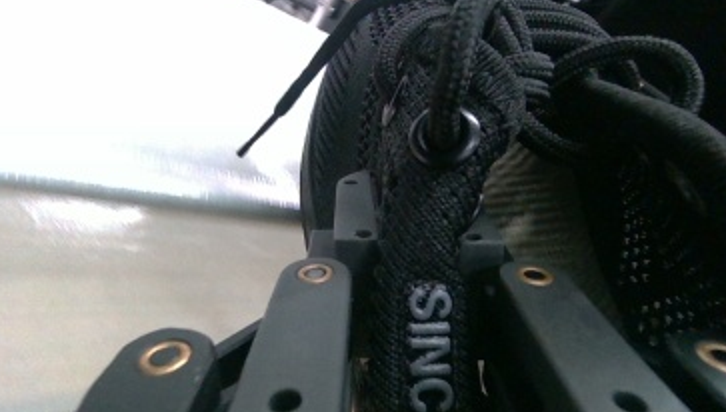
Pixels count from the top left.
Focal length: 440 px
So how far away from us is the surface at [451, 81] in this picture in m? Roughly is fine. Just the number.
0.08
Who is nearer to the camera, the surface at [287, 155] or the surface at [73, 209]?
surface at [73, 209]
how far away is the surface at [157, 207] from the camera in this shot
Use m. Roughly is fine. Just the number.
0.40
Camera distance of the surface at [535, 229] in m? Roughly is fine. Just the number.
0.16
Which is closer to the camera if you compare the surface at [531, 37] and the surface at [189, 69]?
surface at [531, 37]
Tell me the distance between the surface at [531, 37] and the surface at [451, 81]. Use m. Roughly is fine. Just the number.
0.03
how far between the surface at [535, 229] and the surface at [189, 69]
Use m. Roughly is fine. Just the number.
0.60
